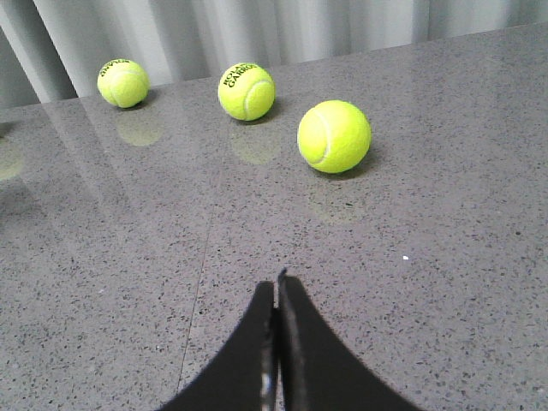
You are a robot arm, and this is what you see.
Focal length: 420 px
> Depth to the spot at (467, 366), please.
23.7 cm.
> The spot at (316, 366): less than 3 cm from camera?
No.
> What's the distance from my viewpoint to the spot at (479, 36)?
60.9 cm.
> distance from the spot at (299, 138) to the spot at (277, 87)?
22.1 cm.
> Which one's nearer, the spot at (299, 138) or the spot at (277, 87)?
The spot at (299, 138).
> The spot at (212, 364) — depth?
7.5 cm.
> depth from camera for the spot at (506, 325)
25.3 cm.
